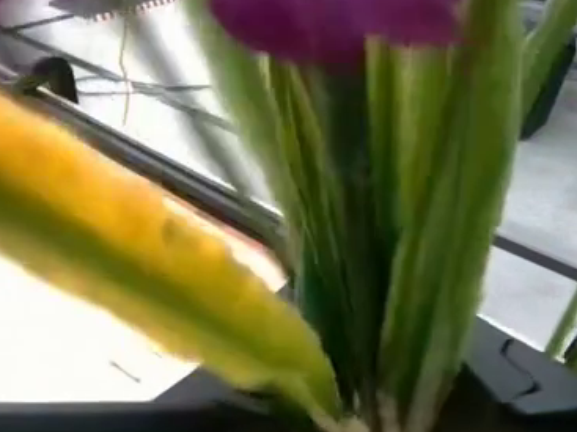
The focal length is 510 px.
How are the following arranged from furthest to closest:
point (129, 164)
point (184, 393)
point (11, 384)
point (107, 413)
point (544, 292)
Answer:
point (544, 292) > point (129, 164) > point (11, 384) > point (184, 393) > point (107, 413)

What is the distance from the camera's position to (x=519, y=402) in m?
0.06

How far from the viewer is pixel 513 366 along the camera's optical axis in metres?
0.06

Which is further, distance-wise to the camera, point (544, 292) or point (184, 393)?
point (544, 292)

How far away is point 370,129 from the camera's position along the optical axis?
6.5 centimetres

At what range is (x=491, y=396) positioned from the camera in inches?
2.39

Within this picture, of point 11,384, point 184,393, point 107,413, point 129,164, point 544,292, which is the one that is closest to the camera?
point 107,413

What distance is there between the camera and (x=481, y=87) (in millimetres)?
62

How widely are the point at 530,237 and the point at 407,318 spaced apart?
203.7 centimetres

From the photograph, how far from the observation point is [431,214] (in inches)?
2.67

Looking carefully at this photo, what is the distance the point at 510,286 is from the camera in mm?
1724

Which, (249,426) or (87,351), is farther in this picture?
(87,351)

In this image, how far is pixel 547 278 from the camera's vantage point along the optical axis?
5.790 ft

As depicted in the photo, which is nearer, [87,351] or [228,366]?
[228,366]

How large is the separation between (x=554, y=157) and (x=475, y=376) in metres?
2.67

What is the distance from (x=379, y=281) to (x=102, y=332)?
30.2 cm

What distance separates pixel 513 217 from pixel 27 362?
78.07 inches

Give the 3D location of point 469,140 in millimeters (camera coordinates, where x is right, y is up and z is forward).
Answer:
(23, 10, 65)

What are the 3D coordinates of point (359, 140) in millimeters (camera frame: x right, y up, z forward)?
(9, 10, 66)

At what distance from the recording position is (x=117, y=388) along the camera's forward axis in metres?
0.30

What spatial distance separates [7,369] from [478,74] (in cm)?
33.0

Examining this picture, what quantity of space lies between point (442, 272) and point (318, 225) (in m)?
0.02

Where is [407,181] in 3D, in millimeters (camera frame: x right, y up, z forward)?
(16, 5, 67)
